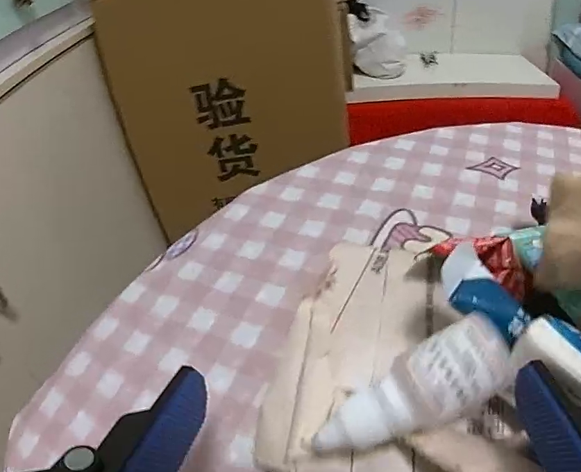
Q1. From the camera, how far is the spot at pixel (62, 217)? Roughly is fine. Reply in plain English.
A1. It's 64 cm away.

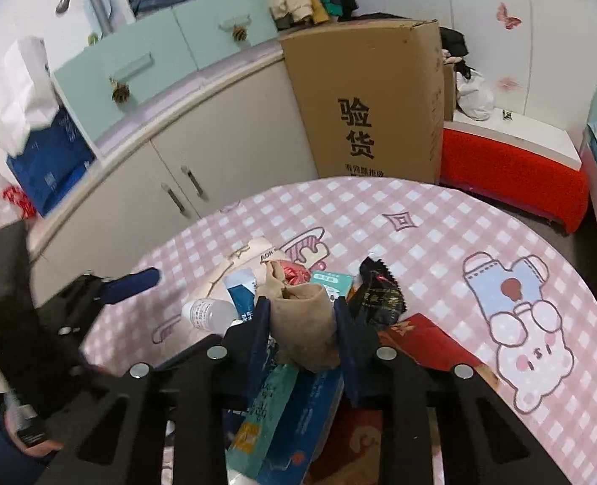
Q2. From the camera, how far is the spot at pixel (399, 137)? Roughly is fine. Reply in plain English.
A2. It's 70 cm away.

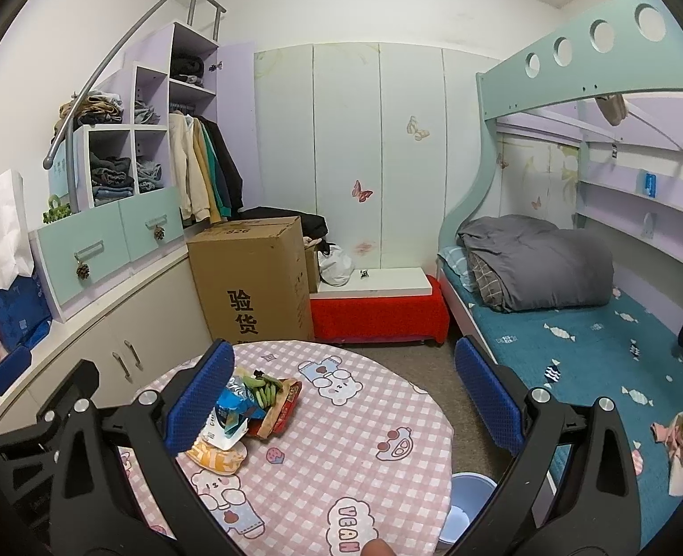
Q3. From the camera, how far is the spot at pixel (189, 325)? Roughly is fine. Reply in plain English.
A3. It's 105 cm away.

